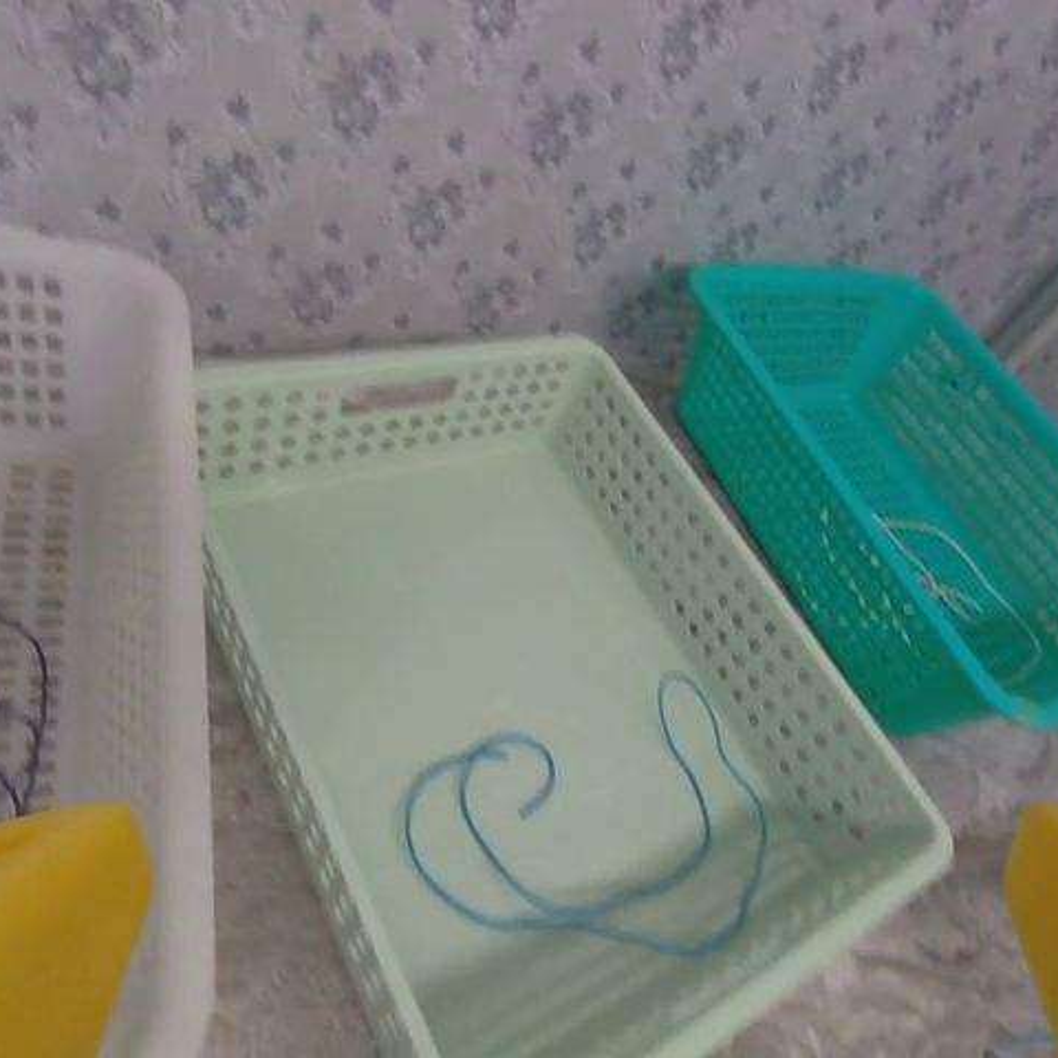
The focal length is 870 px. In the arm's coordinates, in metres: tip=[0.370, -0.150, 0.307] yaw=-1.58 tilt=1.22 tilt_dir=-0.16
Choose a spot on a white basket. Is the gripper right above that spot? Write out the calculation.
White basket: at (20, 413)
Going straight down, the gripper lands: below the picture
Gap right in the picture ≈ -0.185 m
Gap up in the picture ≈ 0.280 m
Picture right, in the arm's axes = (cos(yaw), sin(yaw)) = (cos(-1.58), sin(-1.58)) = (-0.009, -1.000)
Picture up, in the arm's axes = (-sin(yaw), cos(yaw)) = (1.000, -0.009)
Move = gap right · picture right + gap up · picture up = -0.185 · (-0.009, -1.000) + 0.280 · (1.000, -0.009) = (0.282, 0.182) m
Goal = tip + move = (0.370, -0.150) + (0.282, 0.182) = (0.652, 0.032) m
Length of the move = √(0.282² + 0.182²) = 0.336 m
Lined up (within 0.02 m)? 0.336 ≥ 0.02, so no
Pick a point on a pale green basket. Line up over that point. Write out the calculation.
Pale green basket: at (468, 545)
Going straight down, the gripper lands: below the picture
Gap right in the picture ≈ 0.044 m
Gap up in the picture ≈ 0.288 m
Picture right, in the arm's axes = (cos(yaw), sin(yaw)) = (cos(-1.58), sin(-1.58)) = (-0.009, -1.000)
Picture up, in the arm's axes = (-sin(yaw), cos(yaw)) = (1.000, -0.009)
Move = gap right · picture right + gap up · picture up = 0.044 · (-0.009, -1.000) + 0.288 · (1.000, -0.009) = (0.288, -0.047) m
Goal = tip + move = (0.370, -0.150) + (0.288, -0.047) = (0.658, -0.197) m
Length of the move = √(0.288² + (-0.047)²) = 0.292 m
Lined up already (within 0.02 m)? 0.292 ≥ 0.02, so no
